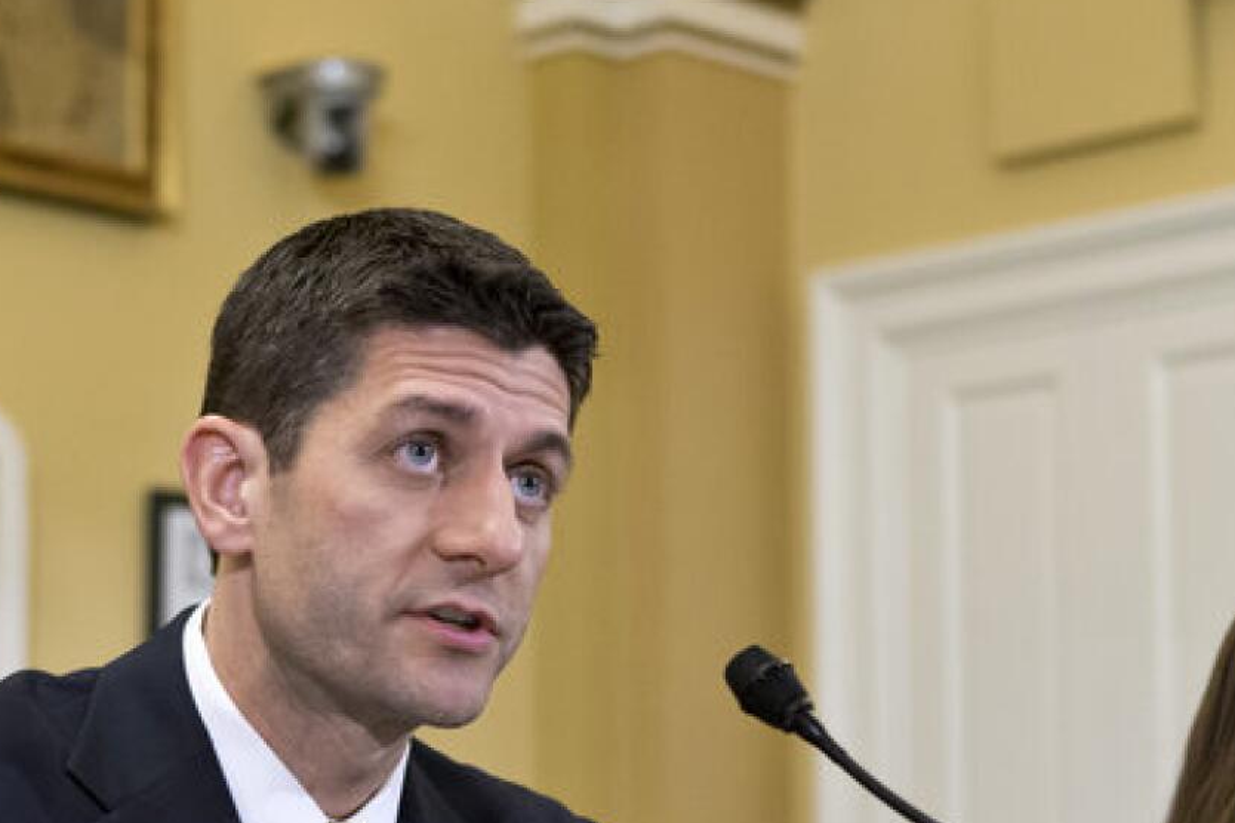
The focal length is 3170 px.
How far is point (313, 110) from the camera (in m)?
6.055
